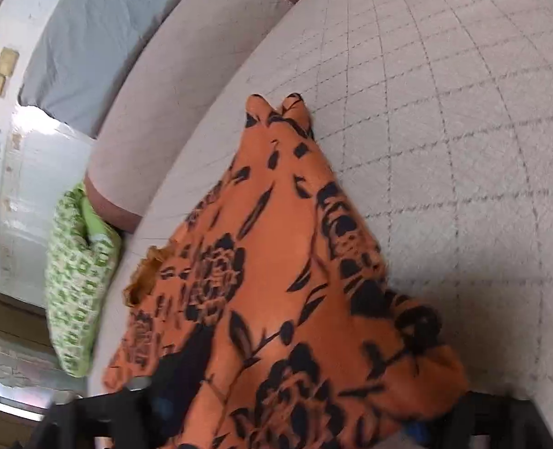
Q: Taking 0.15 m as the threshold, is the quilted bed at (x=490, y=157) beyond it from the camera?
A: no
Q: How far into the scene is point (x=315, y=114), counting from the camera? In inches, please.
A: Somewhere near 8.7 in.
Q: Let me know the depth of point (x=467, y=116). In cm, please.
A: Its depth is about 11.8 cm.
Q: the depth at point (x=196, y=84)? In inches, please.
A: The depth is 21.0 in.
